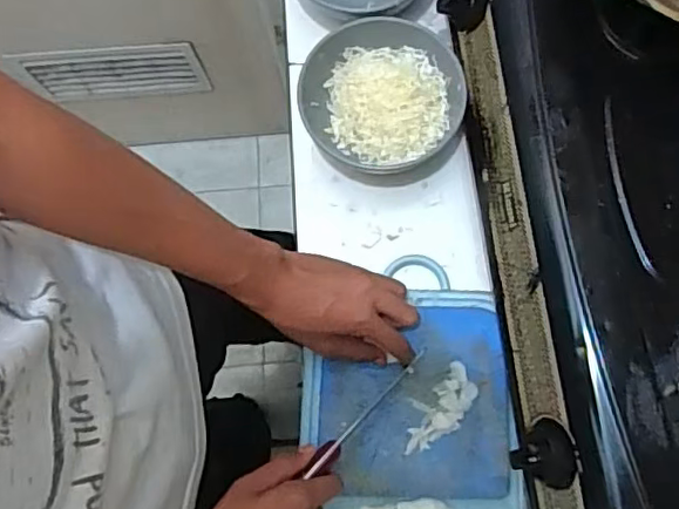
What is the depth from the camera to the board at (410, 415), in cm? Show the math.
Opposite edges: (303, 403), (509, 403)
True size parallel to the image plane: about 18.8 cm
Apparent size = 509 - 303 = 206 px
Focal length: about 670 px
Depth = focal length * true size / apparent size = 670 * 18.8 / 206 = 61.1 cm
